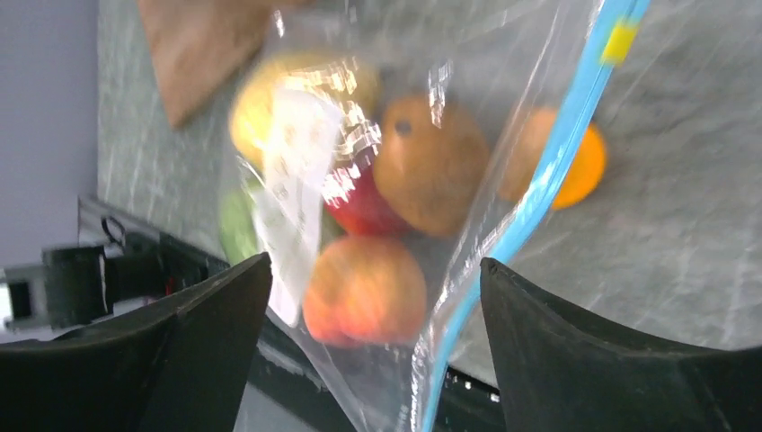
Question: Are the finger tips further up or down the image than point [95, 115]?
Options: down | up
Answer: down

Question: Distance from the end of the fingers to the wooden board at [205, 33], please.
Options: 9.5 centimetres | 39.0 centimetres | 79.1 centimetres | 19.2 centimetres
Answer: 39.0 centimetres

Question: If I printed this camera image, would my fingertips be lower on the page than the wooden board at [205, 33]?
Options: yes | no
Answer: yes

